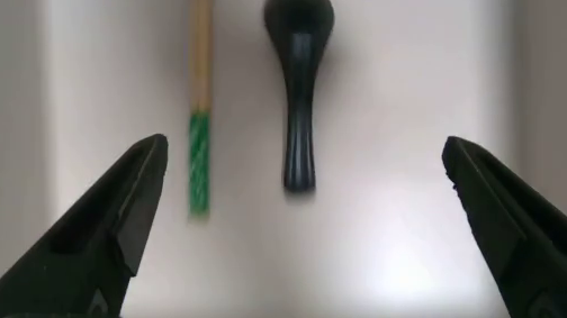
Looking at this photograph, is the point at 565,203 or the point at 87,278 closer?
the point at 87,278

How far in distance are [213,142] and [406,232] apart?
0.14 meters

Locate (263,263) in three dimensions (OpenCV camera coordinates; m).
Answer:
(-0.013, 0.070, 0.246)

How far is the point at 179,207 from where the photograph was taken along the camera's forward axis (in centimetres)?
24.4

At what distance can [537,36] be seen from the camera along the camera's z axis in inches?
8.12

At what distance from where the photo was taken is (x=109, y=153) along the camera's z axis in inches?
9.48

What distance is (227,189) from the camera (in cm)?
24.2

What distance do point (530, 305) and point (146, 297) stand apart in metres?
0.23

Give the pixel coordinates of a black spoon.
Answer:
[299,76]

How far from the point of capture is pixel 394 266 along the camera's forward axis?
9.58 inches

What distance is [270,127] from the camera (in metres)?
0.24

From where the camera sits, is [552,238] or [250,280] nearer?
[552,238]

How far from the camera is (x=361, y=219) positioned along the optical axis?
0.790ft

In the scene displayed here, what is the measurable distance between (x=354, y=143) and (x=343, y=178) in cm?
2.4

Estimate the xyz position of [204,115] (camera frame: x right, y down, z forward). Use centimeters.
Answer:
(-5.1, -2.8, 23.5)

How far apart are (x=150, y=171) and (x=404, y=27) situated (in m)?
0.19

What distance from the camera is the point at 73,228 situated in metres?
0.08
